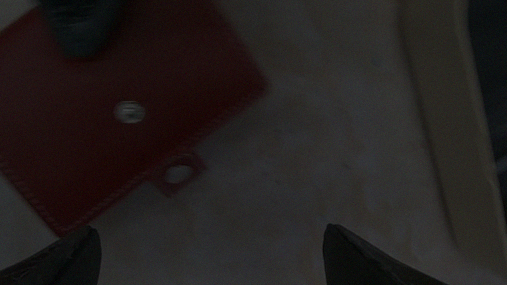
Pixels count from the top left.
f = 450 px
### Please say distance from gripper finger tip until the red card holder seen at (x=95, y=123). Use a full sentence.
Measured from the fingertips, the red card holder seen at (x=95, y=123) is 2.4in away.

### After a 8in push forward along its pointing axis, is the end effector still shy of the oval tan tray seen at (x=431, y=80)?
no

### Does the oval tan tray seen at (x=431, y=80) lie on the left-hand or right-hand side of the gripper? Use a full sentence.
Relative to my fingers, the oval tan tray seen at (x=431, y=80) is on my right.

